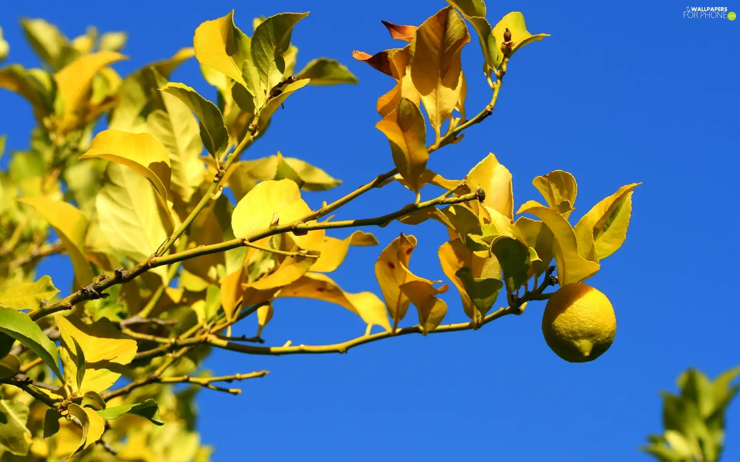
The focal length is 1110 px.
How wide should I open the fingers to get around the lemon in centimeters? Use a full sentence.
The real-world width of the lemon is close to 6.1 cm.
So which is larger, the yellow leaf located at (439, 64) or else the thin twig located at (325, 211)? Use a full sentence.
Of the yellow leaf located at (439, 64) and the thin twig located at (325, 211), the bigger one in real life is the thin twig.
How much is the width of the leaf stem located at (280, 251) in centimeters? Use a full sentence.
The leaf stem located at (280, 251) has a width of 0.3 cm.
